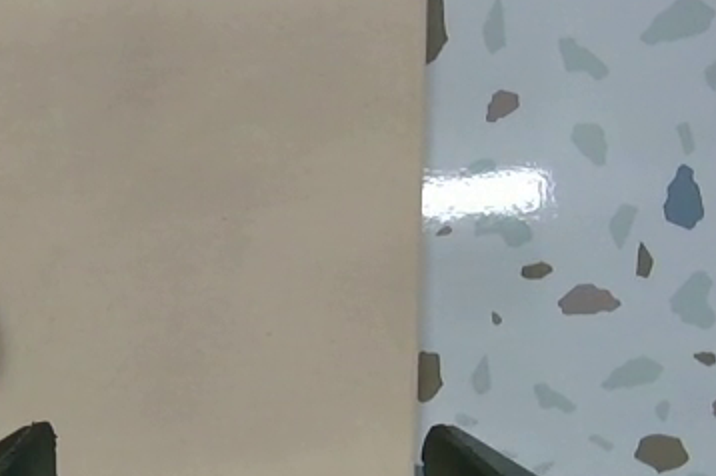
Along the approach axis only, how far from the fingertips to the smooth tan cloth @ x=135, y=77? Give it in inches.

5.5

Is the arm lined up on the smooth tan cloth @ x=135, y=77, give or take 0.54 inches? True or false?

False

